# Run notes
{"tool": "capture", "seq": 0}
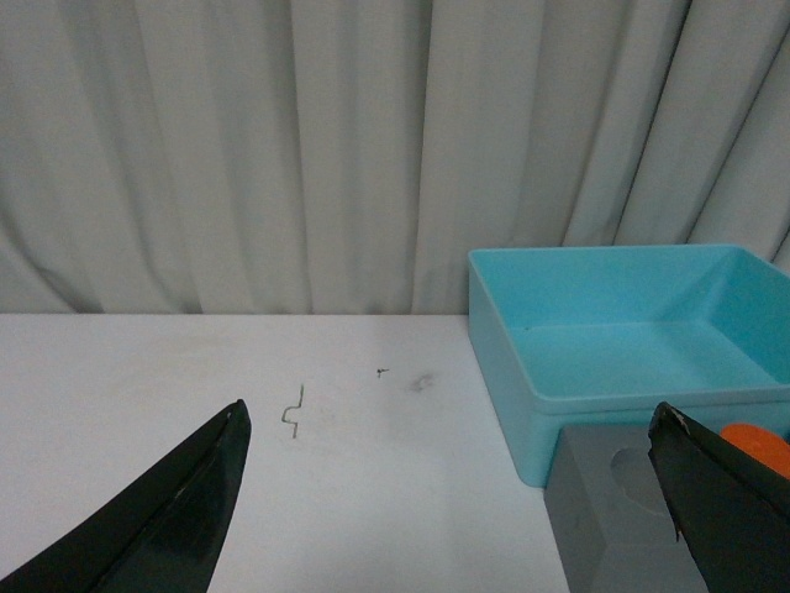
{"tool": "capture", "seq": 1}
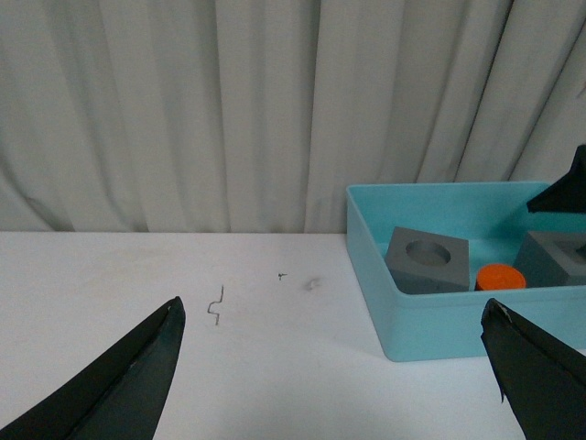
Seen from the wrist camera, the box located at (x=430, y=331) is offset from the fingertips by 0.128 m right.
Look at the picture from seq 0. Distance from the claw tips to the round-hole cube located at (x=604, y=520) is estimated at 0.231 m.
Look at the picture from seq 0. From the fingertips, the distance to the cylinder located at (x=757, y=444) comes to 0.334 m.
